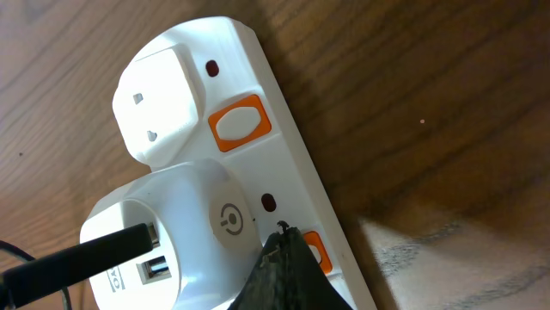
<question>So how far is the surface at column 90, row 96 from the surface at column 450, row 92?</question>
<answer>0.207 m</answer>
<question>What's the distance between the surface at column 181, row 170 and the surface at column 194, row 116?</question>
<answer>0.030 m</answer>
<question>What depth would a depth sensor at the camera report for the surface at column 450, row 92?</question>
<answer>0.091 m</answer>
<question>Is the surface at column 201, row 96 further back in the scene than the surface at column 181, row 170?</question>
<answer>yes</answer>
